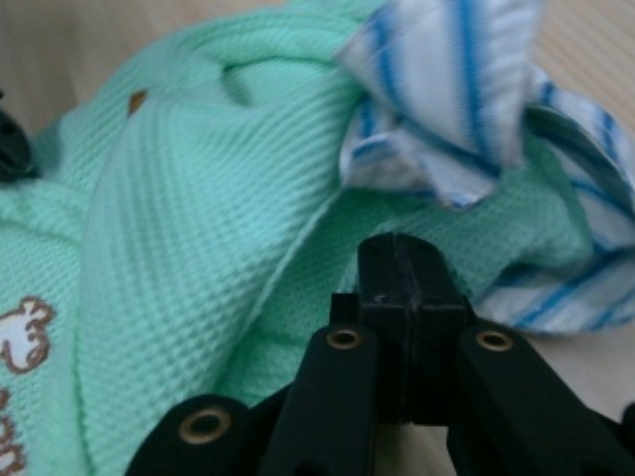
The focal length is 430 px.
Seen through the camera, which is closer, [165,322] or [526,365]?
[526,365]

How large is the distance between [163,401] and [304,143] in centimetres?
6.1

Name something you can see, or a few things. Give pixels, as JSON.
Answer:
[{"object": "striped cloth", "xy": [467, 90]}]

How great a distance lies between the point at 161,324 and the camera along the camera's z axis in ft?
0.291

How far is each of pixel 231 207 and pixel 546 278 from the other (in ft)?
0.231

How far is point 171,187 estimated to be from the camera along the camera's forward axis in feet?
0.333

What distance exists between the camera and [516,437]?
4.8 centimetres

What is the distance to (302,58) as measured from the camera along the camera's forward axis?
0.133 meters

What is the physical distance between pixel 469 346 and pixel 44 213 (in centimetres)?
13.2

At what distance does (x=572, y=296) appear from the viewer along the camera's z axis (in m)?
0.086

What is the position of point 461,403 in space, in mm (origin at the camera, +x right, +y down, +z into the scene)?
(23, 27, 67)

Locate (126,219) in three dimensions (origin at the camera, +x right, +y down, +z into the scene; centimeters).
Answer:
(-4.2, -0.4, 9.8)

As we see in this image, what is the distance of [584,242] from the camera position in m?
0.087

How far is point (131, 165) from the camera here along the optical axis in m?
0.103

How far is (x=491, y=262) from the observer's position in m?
0.090

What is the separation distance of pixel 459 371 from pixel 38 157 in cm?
14.7

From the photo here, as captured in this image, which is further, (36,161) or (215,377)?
(36,161)

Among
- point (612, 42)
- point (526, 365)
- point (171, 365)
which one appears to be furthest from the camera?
point (612, 42)
